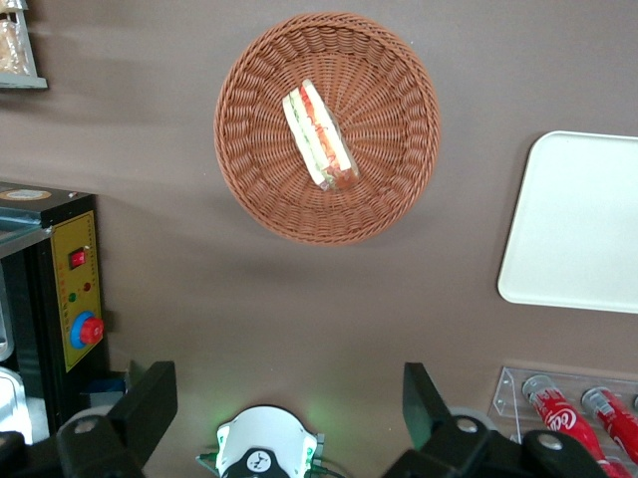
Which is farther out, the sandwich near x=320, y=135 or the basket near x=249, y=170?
The basket, I'd say.

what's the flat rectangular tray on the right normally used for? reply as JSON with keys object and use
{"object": "tray", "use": "carrying or serving food and other items"}

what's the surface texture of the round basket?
It has a woven wicker texture.

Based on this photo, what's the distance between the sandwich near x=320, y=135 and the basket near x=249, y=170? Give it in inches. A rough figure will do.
I get 6 inches.

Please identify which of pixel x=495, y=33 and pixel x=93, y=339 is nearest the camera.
I'd say pixel x=495, y=33.

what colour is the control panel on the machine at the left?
yellow

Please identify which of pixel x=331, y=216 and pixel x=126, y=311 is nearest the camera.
Pixel x=331, y=216 is nearer the lens.

